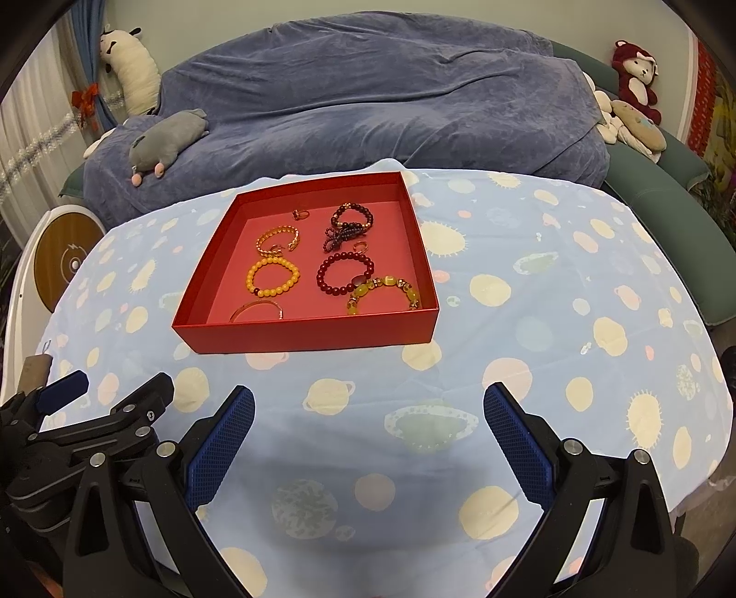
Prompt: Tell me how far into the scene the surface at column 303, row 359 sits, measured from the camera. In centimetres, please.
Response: Its depth is about 25.3 centimetres.

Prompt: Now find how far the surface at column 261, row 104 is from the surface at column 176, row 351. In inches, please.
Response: The distance is about 49.4 inches.

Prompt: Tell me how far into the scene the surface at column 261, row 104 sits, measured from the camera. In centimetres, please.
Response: 98.7 centimetres.

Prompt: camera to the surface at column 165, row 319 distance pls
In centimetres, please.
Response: Roughly 29.4 centimetres from the viewpoint.

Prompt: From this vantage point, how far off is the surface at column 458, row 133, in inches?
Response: The surface at column 458, row 133 sits about 30.3 inches away.

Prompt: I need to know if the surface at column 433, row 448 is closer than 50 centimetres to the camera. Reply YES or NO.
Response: YES

